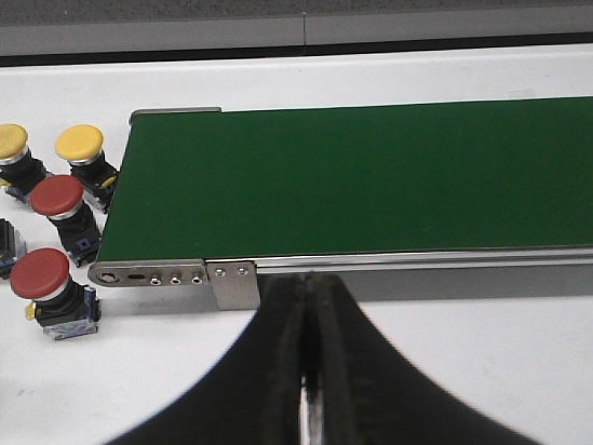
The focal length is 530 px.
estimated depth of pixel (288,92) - 56.9 cm
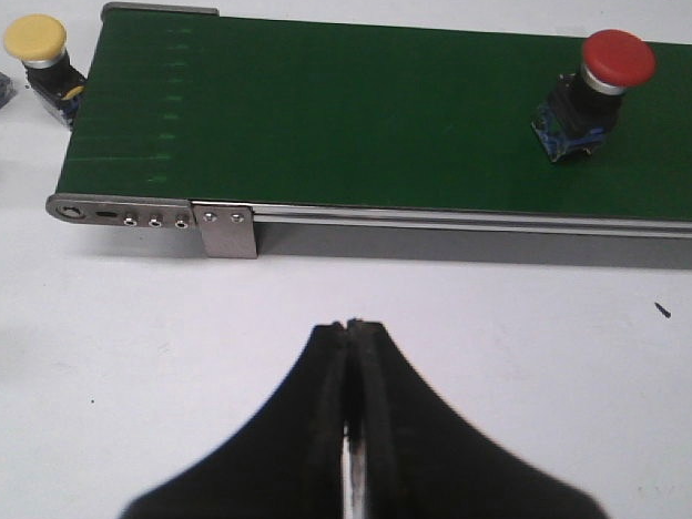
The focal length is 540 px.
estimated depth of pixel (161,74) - 34.7 cm
